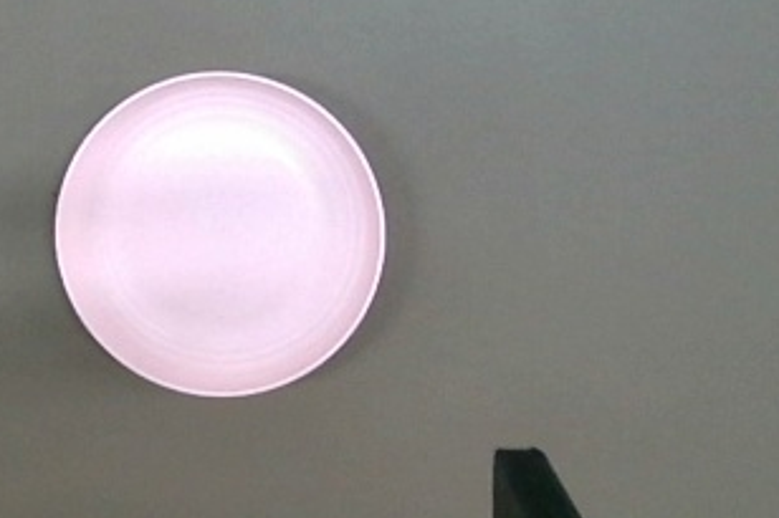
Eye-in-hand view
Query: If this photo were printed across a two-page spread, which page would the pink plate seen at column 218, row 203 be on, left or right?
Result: Left.
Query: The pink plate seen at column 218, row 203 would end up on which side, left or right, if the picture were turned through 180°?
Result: Right.
